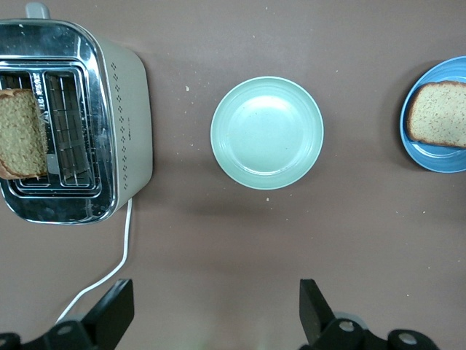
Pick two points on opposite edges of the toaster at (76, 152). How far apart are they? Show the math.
Physical size ≈ 24.1 cm
Edge pixels: (76, 24), (76, 223)
Apparent size = 223 − 24 = 199 px
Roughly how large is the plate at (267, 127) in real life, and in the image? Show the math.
Physical size ≈ 19.8 cm
Edge pixels: (267, 76), (267, 189)
Apparent size = 189 − 76 = 113 px
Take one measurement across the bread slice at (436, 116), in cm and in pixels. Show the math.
Physical size ≈ 10.5 cm
Edge pixels: (436, 83), (436, 144)
Apparent size = 144 − 83 = 61 px
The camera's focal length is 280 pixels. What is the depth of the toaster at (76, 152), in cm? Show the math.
Distance from the camera = focal length × physical size ÷ apparent size = 280 × 24.1 ÷ 199 = 33.9 cm
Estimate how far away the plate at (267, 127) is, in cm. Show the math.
Distance from the camera = focal length × physical size ÷ apparent size = 280 × 19.8 ÷ 113 = 49.1 cm
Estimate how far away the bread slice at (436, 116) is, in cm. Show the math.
Distance from the camera = focal length × physical size ÷ apparent size = 280 × 10.5 ÷ 61 = 48.2 cm
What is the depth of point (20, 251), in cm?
58.7
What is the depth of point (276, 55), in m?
0.486
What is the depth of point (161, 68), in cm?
49.3
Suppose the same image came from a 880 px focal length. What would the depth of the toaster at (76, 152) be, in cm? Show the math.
Distance from the camera = focal length × physical size ÷ apparent size = 880 × 24.1 ÷ 199 = 106.6 cm
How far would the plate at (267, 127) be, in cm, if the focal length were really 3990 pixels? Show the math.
Distance from the camera = focal length × physical size ÷ apparent size = 3990 × 19.8 ÷ 113 = 699.1 cm
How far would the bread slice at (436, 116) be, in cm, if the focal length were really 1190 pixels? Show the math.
Distance from the camera = focal length × physical size ÷ apparent size = 1190 × 10.5 ÷ 61 = 204.8 cm
